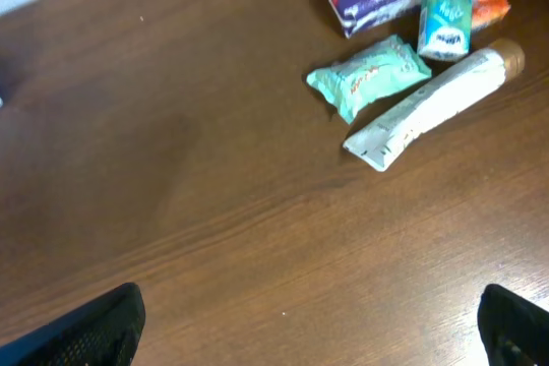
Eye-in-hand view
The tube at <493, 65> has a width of 4.7 cm.
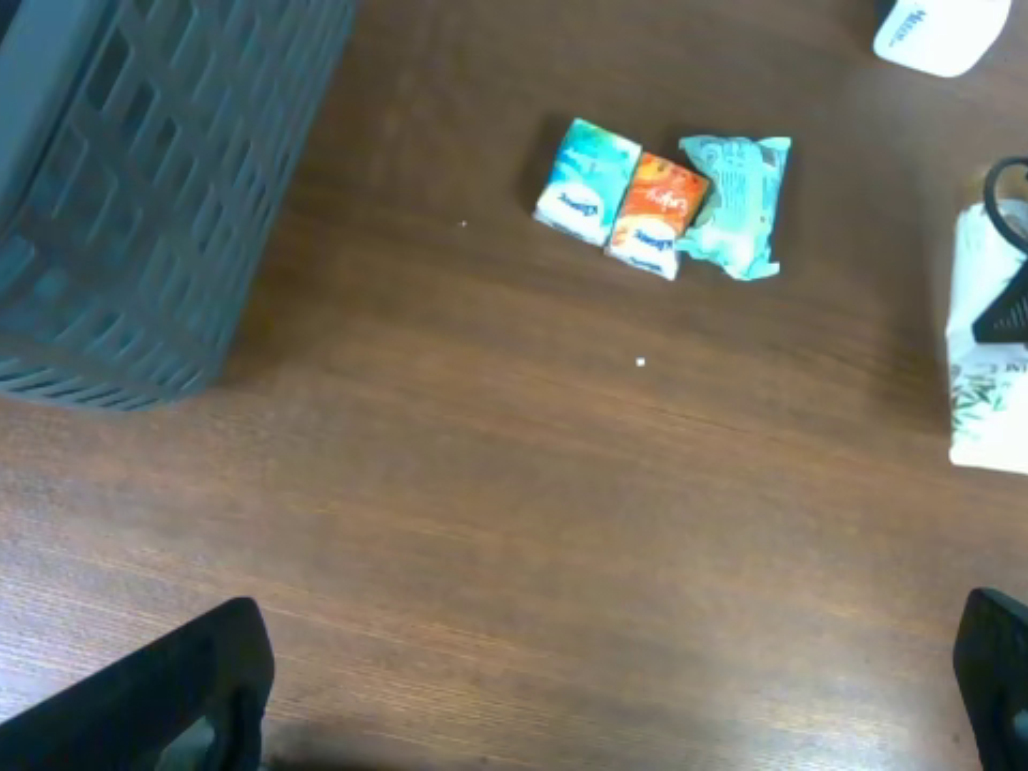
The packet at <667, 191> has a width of 4.4 cm.
